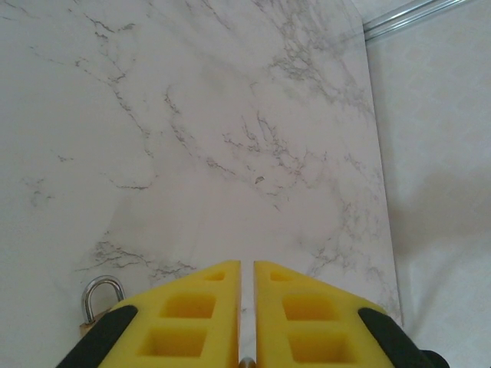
left or right for the brass padlock
left

From the tips of the fingers, how far forward along the approach axis is the brass padlock in centimeters? Round it.
3

up or down in the picture so the gripper points at the brass padlock
down

